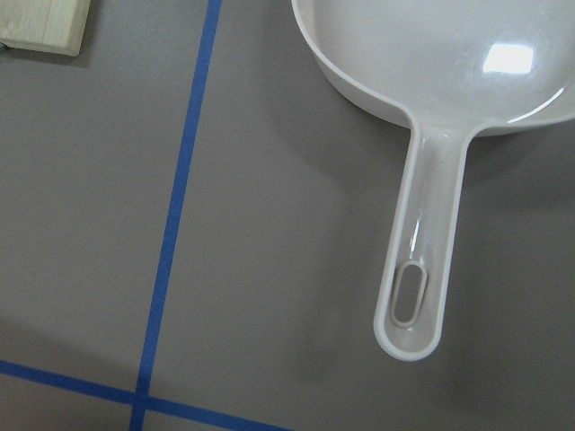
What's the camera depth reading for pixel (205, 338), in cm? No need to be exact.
~30 centimeters.
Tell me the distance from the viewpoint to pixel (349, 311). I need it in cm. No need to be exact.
~29 centimeters.
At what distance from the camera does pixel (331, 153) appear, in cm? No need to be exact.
~30 centimeters.
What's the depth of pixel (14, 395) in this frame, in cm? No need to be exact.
~32 centimeters.
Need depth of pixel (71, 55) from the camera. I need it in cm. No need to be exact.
~32 centimeters.
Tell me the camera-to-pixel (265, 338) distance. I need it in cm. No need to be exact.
~30 centimeters.
